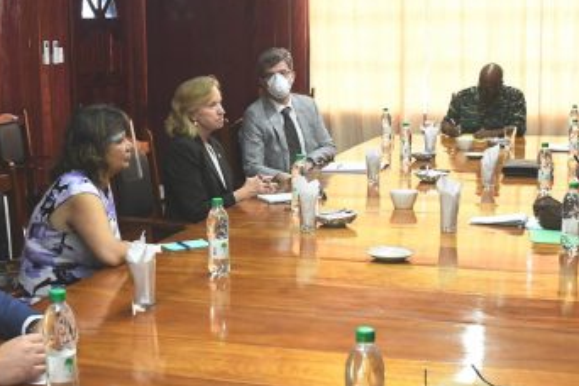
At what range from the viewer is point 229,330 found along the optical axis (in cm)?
224

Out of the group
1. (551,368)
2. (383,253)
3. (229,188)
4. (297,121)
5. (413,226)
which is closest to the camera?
(551,368)

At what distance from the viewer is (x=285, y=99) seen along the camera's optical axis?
19.3 feet

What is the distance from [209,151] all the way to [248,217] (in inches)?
32.9

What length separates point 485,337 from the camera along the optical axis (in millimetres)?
2172

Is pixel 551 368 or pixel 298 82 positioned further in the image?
pixel 298 82

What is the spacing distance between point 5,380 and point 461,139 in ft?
14.6

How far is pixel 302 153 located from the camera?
5970 mm

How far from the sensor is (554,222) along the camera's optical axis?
336 centimetres

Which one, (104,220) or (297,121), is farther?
(297,121)

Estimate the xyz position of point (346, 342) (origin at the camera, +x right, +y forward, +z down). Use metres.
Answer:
(0.12, 2.14, 0.32)

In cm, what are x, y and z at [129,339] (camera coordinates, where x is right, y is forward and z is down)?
(-34, 216, 31)

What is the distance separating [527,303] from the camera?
96.9 inches

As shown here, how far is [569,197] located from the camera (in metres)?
2.93

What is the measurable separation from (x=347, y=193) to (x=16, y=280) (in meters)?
1.57

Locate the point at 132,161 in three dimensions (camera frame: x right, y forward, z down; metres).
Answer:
(-0.69, 4.49, -0.14)

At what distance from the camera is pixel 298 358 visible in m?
2.05

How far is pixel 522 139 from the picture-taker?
672 cm

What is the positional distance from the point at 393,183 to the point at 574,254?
174 centimetres

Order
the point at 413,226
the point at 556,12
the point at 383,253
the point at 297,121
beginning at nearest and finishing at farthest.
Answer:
the point at 383,253, the point at 413,226, the point at 297,121, the point at 556,12

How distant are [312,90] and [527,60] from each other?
175 centimetres

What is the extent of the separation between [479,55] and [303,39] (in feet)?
4.81

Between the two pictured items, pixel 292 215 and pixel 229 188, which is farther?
pixel 229 188
